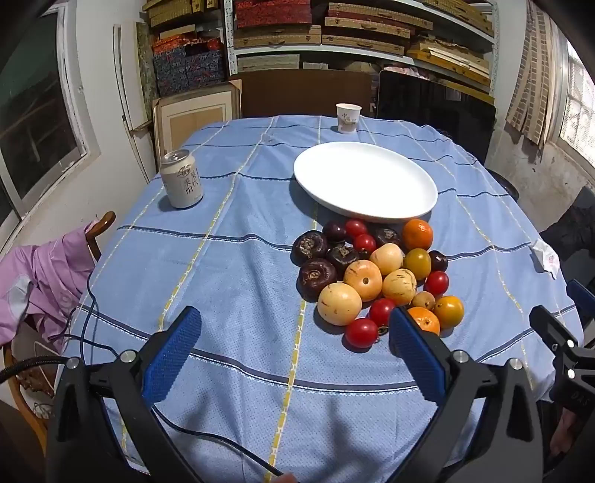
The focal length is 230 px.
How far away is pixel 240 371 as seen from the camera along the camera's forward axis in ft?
0.588

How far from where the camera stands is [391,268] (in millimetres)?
236

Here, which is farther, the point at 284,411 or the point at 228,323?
the point at 228,323

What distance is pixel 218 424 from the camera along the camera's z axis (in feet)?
0.471

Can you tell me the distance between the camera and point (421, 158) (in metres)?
0.503

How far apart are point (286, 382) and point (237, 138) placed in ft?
1.968

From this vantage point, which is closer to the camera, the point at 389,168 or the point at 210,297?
the point at 210,297

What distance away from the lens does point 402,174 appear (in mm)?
406

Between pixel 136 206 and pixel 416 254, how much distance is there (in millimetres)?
478

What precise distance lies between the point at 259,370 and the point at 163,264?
193 mm

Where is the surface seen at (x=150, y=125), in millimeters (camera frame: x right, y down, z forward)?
(-1044, -869, 1246)

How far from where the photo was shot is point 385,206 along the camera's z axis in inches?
13.53

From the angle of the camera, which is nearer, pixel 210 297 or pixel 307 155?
pixel 210 297

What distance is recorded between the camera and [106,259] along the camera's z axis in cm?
27.4

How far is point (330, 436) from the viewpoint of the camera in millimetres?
140

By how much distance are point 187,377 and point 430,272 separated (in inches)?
11.33

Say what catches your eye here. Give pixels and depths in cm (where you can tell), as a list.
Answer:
- paper cup (347, 117): 55.3 cm
- empty white plate (366, 180): 39.7 cm
- pink garment (48, 275)
- orange (424, 319): 17.9 cm

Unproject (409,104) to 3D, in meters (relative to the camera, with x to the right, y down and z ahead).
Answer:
(0.721, -0.875, 1.099)
